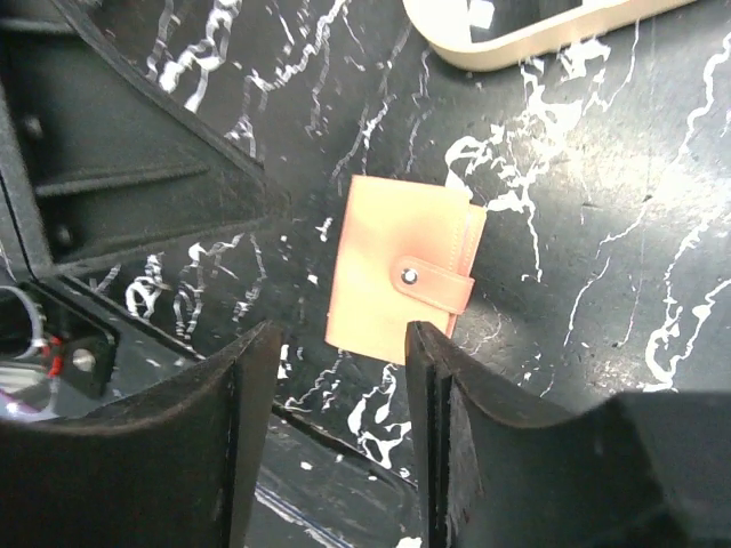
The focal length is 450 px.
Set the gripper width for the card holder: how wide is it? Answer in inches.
~3.2 inches.
